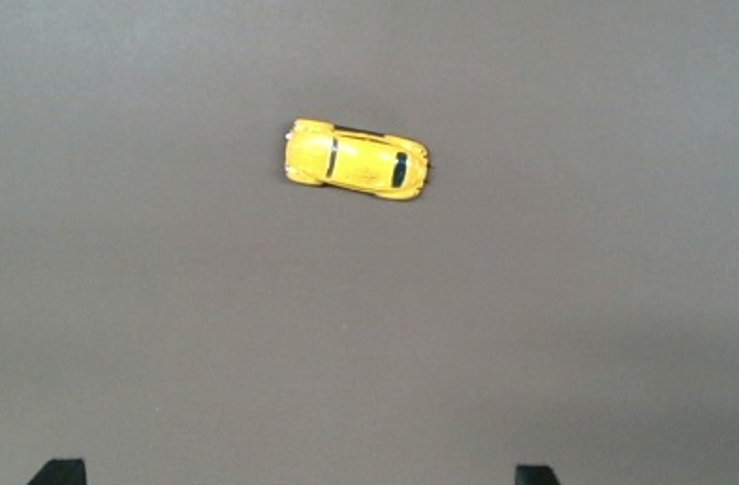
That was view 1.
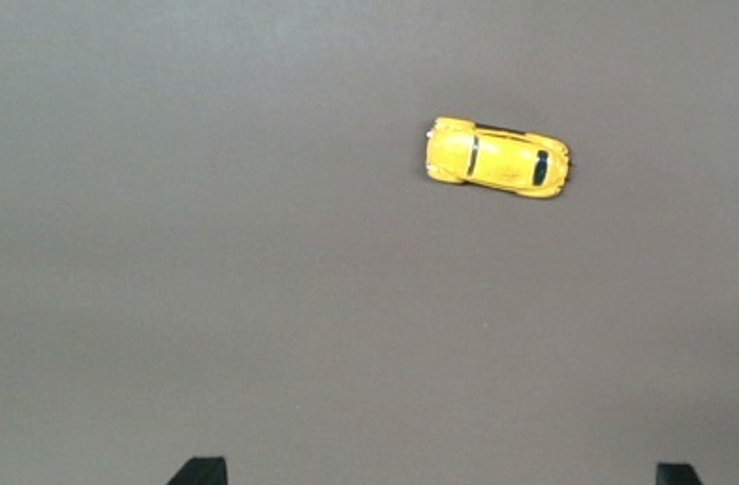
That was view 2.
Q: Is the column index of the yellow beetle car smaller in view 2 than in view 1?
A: no
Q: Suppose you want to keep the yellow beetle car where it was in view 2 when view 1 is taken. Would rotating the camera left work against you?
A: no
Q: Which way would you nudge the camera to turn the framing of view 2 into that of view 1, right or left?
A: right
